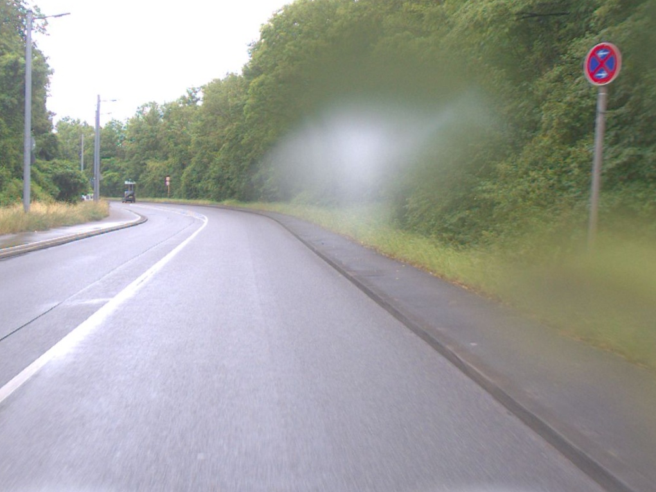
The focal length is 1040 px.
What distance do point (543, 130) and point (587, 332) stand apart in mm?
12435

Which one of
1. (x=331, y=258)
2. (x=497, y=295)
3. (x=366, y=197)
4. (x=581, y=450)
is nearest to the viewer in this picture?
(x=581, y=450)

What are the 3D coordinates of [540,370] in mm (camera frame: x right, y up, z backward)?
(1708, -953, -8520)

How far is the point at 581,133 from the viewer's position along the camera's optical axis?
21369 millimetres

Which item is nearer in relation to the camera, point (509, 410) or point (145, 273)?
point (509, 410)

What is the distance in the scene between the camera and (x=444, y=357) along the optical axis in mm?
9722

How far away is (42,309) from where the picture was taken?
44.4ft

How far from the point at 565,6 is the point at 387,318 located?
12.6m

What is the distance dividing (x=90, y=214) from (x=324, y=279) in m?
41.4

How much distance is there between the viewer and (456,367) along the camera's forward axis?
919cm

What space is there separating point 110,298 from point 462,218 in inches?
478

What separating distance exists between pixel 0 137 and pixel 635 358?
55738mm

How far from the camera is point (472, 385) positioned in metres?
8.40

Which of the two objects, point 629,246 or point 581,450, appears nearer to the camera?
point 581,450

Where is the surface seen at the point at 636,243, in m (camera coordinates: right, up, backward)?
(5.20, 0.05, -17.87)

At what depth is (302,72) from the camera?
258 feet

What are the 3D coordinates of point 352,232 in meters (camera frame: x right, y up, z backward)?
(0.73, 0.40, -31.81)

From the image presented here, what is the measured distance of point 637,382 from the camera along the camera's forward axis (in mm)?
7934

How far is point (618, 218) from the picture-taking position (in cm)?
1853

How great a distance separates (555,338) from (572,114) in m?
11.0

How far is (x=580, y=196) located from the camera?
20.2 meters

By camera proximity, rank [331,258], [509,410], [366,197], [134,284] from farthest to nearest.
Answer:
[366,197] > [331,258] > [134,284] > [509,410]

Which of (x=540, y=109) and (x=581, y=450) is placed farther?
(x=540, y=109)
